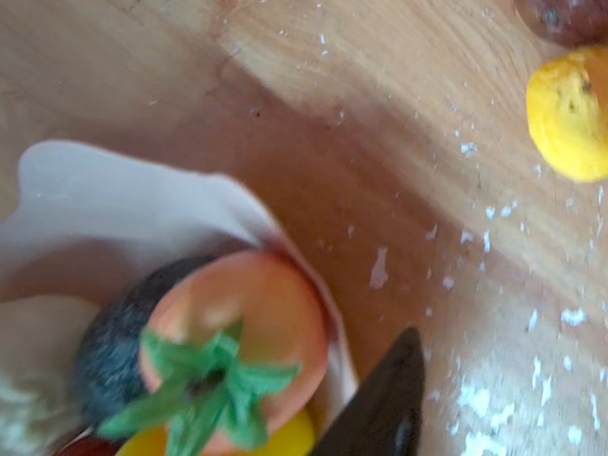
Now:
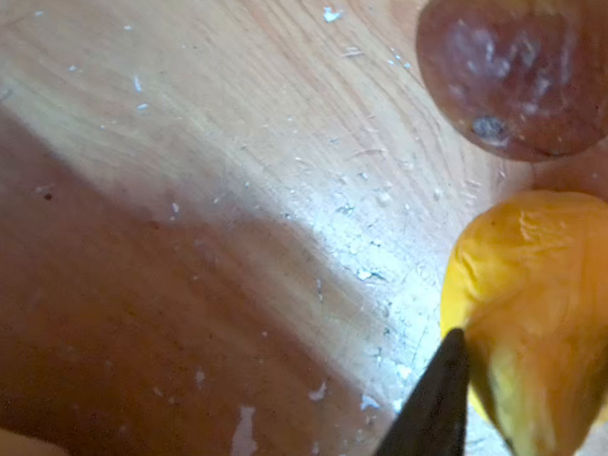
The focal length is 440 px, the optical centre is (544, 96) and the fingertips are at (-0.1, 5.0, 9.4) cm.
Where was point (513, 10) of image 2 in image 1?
out of view
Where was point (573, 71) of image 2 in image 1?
out of view
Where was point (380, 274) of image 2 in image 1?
[474, 148]
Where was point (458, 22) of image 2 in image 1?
out of view
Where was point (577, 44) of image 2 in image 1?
out of view
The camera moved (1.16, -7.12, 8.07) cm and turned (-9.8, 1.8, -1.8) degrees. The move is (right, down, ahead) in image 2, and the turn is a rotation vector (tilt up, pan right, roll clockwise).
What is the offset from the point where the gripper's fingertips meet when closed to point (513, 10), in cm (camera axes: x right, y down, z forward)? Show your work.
In image 1: out of view, so can't triangulate
Depth by eye ≈ 8.8 cm
Right of the camera = (x - centre x) * depth / focal length = (513 - 544) * 8.8 / 440 = -0.6 cm
Down from the camera = (y - centre y) * depth / focal length = (10 - 96) * 8.8 / 440 = -1.7 cm
From the fingertips = (right, down, depth) - fingertips = (-0.6, -1.7, 8.8) - (-0.1, 5.0, 9.4) = (-0.5, -6.7, -0.6) cm
Between the fingers? no
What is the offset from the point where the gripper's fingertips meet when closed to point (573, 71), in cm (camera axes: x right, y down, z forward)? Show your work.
In image 1: out of view, so can't triangulate
Depth by eye ≈ 9.1 cm
Right of the camera = (x - centre x) * depth / focal length = (573 - 544) * 9.1 / 440 = 0.6 cm
Down from the camera = (y - centre y) * depth / focal length = (71 - 96) * 9.1 / 440 = -0.5 cm
From the fingertips = (right, down, depth) - fingertips = (0.6, -0.5, 9.1) - (-0.1, 5.0, 9.4) = (0.7, -5.5, -0.3) cm
Between the fingers? no
